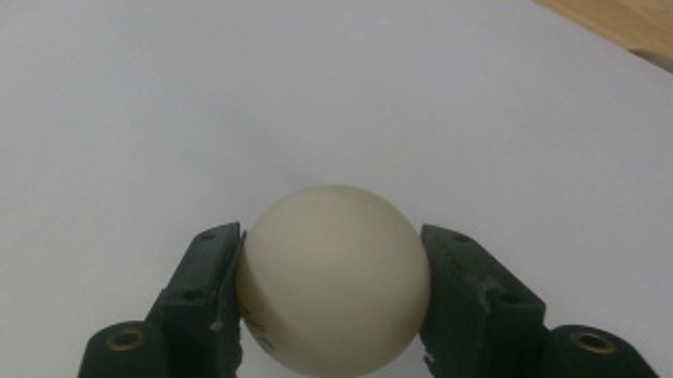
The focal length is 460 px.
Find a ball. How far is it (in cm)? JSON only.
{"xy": [332, 283], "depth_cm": 7.1}
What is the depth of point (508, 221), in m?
0.225
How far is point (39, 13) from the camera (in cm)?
28.3
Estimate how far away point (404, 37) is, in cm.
27.5
